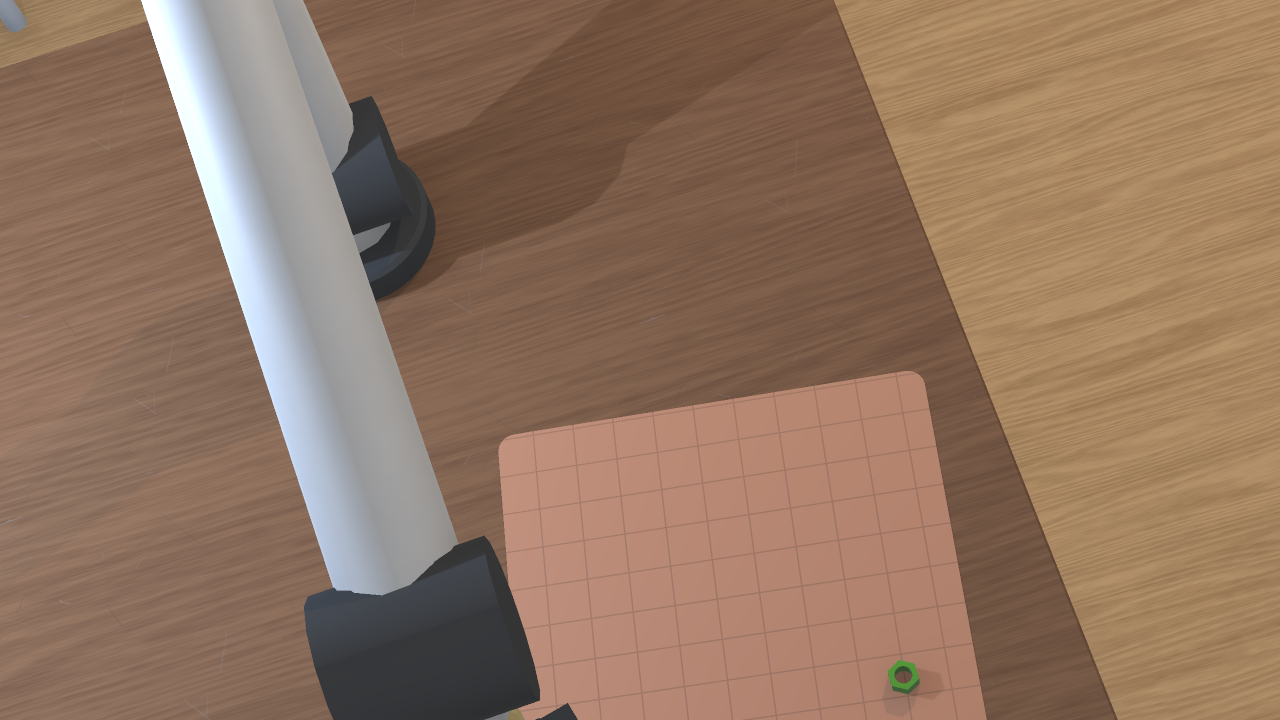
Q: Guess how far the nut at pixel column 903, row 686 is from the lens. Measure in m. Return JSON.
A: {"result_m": 1.46}
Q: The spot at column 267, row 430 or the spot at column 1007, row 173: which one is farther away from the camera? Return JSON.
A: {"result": "spot at column 1007, row 173"}
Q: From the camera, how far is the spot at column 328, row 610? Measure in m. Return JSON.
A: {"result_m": 1.17}
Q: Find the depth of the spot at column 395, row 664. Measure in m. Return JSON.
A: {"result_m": 1.15}
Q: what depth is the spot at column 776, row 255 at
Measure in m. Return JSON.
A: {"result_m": 1.65}
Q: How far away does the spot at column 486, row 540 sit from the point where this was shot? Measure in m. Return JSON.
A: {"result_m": 1.20}
